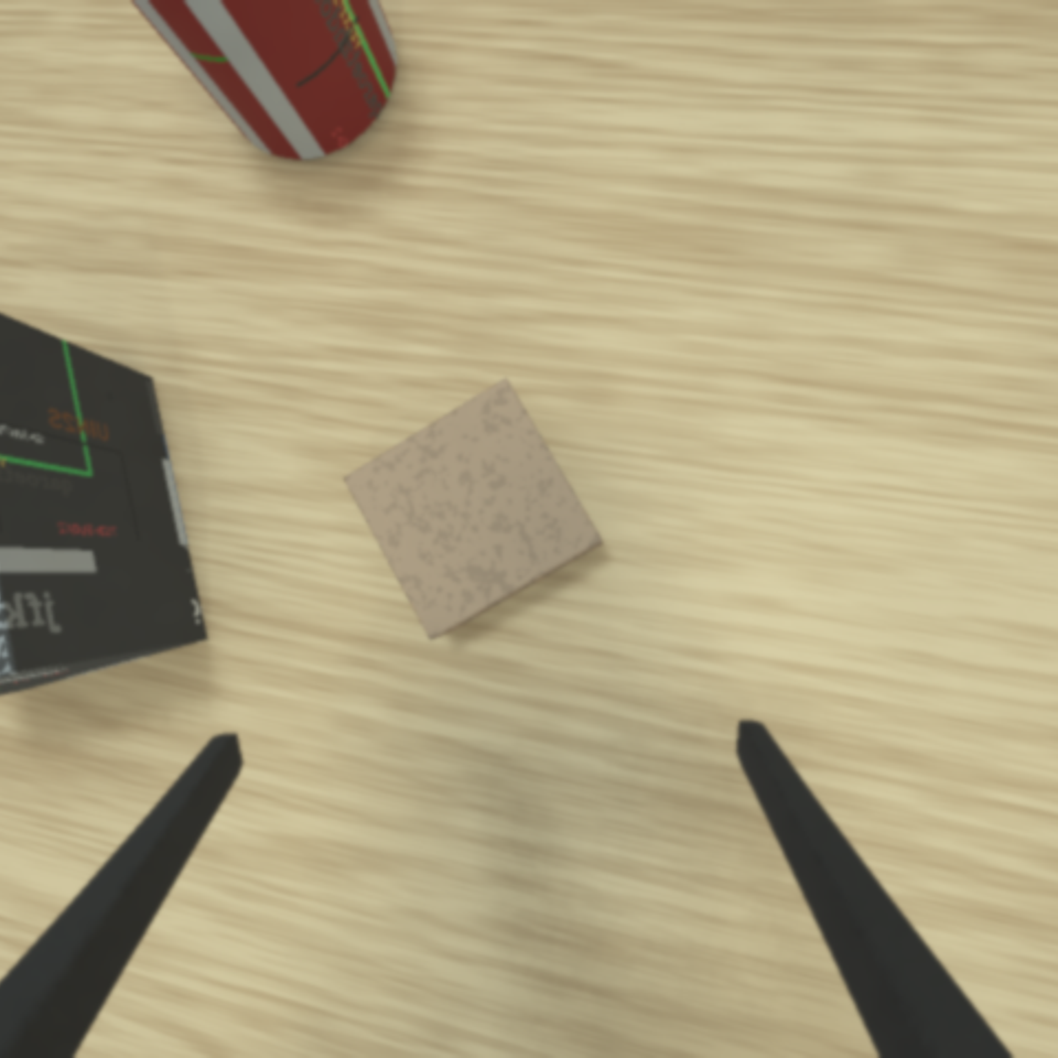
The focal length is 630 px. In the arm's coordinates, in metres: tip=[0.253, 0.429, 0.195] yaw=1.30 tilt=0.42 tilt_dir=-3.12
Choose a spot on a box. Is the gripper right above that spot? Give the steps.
Box: pixel (472, 510)
Spot straight below the gripper: (558, 642)
Gap right in the picture ≈ -0.026 m
Gap up in the picture ≈ 0.048 m
Picture right, in the arm's axes = (cos(yaw), sin(yaw)) = (cos(1.30), sin(1.30)) = (0.267, 0.964)
Picture up, in the arm's axes = (-sin(yaw), cos(yaw)) = (-0.964, 0.267)
Move = gap right × picture right + gap up × picture up = -0.026 × (0.267, 0.964) + 0.048 × (-0.964, 0.267) = (-0.053, -0.012) m
Target = tip + move = (0.253, 0.429) + (-0.053, -0.012) = (0.200, 0.417) m
Distance to move = √((-0.053)² + (-0.012)²) = 0.054 m
Lined up (within 0.02 m)? 0.054 ≥ 0.02, so no
